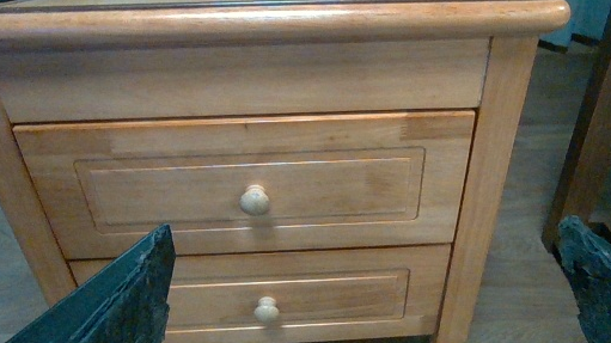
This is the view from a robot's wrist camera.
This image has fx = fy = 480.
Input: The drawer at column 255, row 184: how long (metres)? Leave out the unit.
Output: 0.370
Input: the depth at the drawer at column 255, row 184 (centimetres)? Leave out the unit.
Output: 41.1
